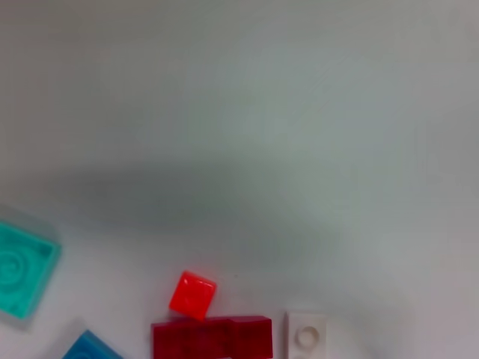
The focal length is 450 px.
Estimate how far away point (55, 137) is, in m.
0.20
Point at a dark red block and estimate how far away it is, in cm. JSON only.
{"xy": [211, 339], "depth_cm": 18.9}
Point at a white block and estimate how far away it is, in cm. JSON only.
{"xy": [306, 332], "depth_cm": 19.8}
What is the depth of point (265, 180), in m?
0.20
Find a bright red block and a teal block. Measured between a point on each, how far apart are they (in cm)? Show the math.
Bright red block: at (192, 294), depth ~ 19.2 cm
Teal block: at (22, 273), depth ~ 19.1 cm
Offset across the image ~ 7.1 cm
Depth offset = 19.2 - 19.1 = 0.1 cm
Total distance = sqrt(offset across the image**2 + depth offset**2) = sqrt(7.1**2 + 0.1**2) = 7.1 cm
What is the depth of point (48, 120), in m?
0.20
